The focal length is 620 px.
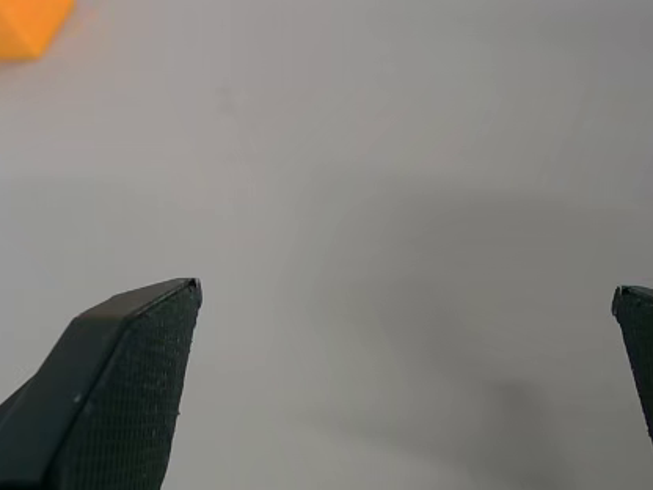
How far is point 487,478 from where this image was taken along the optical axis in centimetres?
10.3

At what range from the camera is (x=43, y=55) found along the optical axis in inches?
9.58

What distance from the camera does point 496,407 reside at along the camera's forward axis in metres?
0.11

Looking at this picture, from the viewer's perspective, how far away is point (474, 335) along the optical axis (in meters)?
0.12

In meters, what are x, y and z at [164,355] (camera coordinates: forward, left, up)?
(0.085, 0.022, -0.015)

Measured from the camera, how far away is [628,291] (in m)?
0.10

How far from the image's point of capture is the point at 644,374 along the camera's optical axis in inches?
3.47

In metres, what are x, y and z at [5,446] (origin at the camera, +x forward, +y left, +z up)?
(0.060, 0.031, -0.019)

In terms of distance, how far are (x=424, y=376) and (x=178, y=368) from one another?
0.05m

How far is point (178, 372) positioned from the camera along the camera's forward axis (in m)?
0.09

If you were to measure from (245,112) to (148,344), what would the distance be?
121 mm

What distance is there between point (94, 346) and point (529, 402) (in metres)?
0.08

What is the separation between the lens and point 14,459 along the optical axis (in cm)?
5.9

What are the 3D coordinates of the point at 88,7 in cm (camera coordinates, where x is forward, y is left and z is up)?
(25.5, 9.5, 9.5)

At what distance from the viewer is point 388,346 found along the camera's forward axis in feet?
0.41
